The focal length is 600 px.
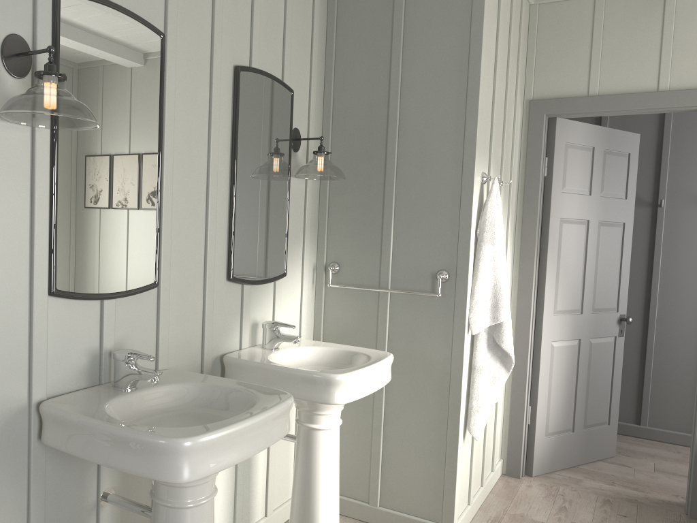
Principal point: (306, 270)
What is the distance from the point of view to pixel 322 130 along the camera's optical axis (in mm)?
2956

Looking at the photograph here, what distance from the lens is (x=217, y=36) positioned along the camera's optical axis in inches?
86.7

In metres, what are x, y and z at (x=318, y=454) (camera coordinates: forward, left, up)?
(2.36, -0.05, -0.72)

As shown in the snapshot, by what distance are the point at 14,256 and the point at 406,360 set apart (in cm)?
179

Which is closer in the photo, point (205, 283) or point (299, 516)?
point (205, 283)

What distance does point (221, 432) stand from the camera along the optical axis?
1479mm

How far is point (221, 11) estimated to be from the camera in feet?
7.26

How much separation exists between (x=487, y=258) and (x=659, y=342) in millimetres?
2437

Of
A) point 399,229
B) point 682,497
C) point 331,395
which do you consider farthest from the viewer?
point 682,497

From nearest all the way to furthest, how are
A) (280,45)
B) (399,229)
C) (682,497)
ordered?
(280,45), (399,229), (682,497)

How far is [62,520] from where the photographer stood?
176cm

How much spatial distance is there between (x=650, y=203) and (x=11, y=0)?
4253mm

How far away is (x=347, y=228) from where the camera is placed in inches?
115

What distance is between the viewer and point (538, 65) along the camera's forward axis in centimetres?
342

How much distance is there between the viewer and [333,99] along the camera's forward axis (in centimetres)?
294

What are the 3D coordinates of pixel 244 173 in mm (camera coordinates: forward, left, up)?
(2397, 245, 389)

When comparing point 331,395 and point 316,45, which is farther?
point 316,45

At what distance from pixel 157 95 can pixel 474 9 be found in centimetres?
146

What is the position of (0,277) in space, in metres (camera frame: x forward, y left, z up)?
(1.54, 0.78, -0.02)

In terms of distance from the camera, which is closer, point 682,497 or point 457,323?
point 457,323

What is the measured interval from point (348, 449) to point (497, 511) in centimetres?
86

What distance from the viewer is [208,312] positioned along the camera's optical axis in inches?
89.2

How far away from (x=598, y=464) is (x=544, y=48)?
2.57 metres
